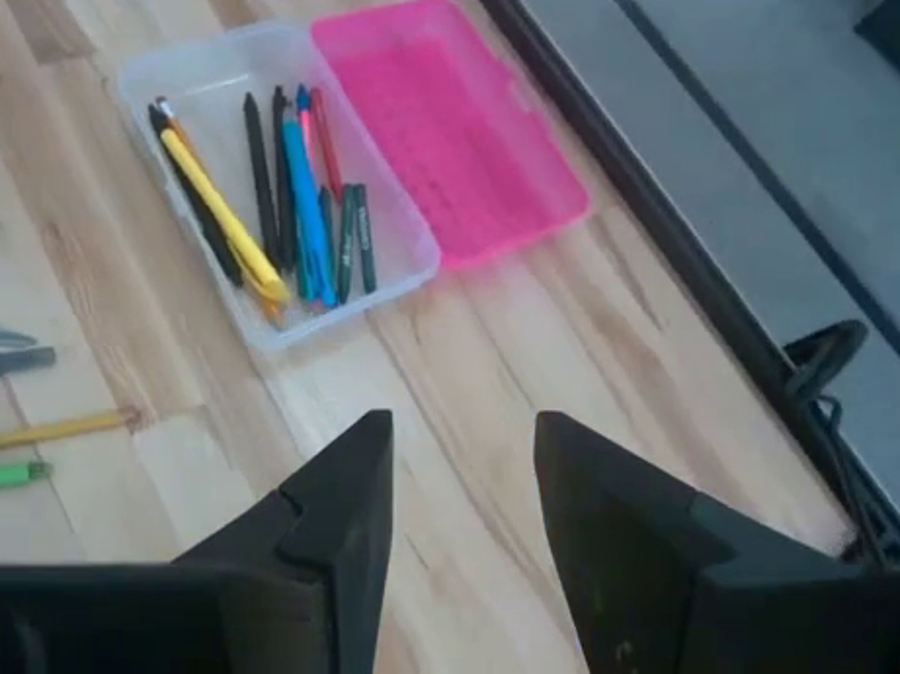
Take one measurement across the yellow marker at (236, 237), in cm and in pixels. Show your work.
True span ≈ 13.8 cm
Opposite edges: (164, 129), (280, 303)
Span in pixels = sqrt((280 - 164)^2 + (303 - 129)^2) = 209 px
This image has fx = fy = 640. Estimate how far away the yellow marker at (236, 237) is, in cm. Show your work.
Depth = focal length * true span / span in pixels = 640 * 13.8 / 209 = 42.3 cm
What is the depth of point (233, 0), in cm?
49.0
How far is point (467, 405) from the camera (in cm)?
41.2
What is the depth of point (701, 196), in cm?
173.7
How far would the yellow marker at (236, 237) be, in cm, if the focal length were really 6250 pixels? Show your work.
Depth = focal length * true span / span in pixels = 6250 * 13.8 / 209 = 412.7 cm
